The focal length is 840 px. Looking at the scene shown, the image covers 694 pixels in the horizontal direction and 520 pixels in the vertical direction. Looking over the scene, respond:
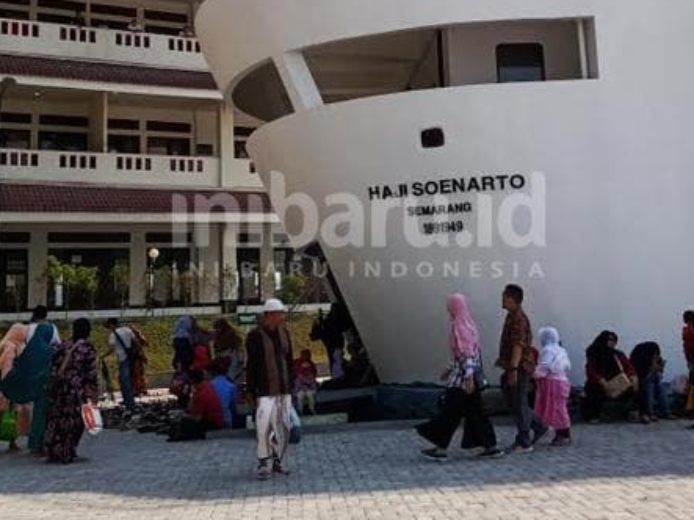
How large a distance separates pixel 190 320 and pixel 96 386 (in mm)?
4825

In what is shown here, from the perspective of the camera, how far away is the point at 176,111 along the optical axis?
28902mm

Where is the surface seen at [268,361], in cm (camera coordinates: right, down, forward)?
(-74, 95, 797)

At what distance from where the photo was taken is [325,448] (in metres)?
9.41

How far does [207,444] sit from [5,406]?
2.52 metres

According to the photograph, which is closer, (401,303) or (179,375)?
(401,303)

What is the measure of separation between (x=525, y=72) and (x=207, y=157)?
17.5 meters

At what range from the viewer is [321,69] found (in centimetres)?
1469

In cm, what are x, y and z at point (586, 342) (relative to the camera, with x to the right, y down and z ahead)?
(300, 103, 1048)

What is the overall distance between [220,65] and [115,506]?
7661 mm

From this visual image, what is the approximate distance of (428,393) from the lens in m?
10.9

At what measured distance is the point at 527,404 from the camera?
8.77m

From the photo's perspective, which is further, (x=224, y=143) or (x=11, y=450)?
(x=224, y=143)

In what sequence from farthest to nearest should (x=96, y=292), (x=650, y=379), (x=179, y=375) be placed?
(x=96, y=292) → (x=179, y=375) → (x=650, y=379)

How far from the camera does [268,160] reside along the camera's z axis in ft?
40.6

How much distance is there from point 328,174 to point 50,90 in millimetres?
17365

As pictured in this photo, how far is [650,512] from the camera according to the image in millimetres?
5934

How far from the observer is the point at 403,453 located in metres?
8.84

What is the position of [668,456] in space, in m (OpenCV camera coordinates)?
(3.08, 1.88, 8.05)

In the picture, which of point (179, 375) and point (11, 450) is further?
point (179, 375)

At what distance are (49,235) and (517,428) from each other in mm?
20775

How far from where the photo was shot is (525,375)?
343 inches

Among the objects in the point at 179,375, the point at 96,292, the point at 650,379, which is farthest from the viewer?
the point at 96,292
